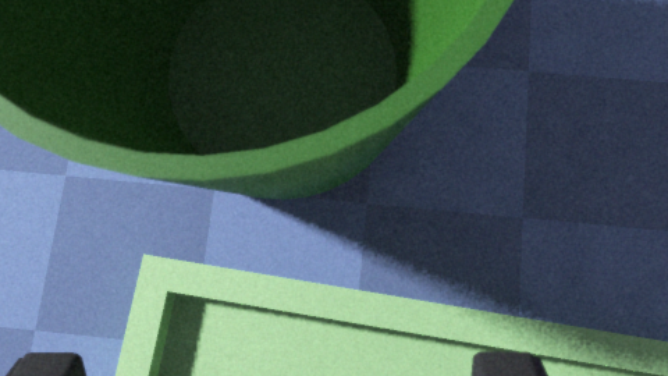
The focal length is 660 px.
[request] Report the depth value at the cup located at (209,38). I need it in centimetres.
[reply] around 16.8 cm
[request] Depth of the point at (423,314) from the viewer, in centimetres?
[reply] around 14.6 cm
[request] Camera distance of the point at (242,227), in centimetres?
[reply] around 16.2 cm
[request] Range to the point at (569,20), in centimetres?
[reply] around 16.9 cm
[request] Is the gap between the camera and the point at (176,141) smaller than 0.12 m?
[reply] no
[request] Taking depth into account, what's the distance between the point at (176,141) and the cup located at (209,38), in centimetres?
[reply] around 3.3 cm
